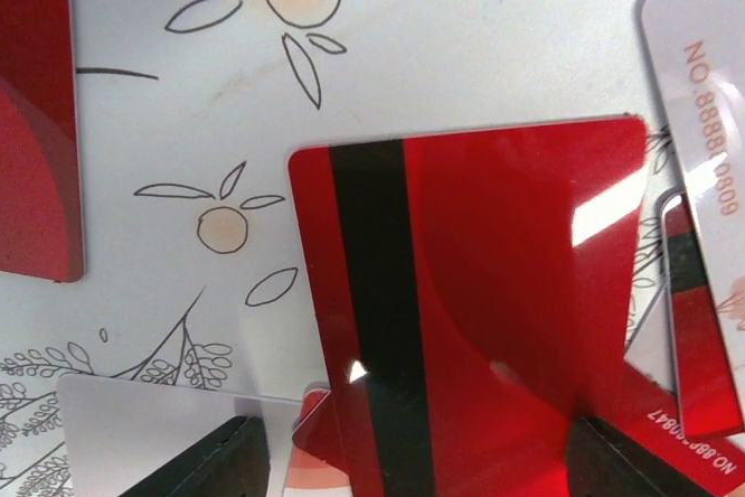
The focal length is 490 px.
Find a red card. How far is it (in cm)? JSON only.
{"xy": [472, 310], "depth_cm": 8.6}
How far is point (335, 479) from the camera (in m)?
0.104
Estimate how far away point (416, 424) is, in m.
0.097
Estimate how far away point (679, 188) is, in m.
0.077
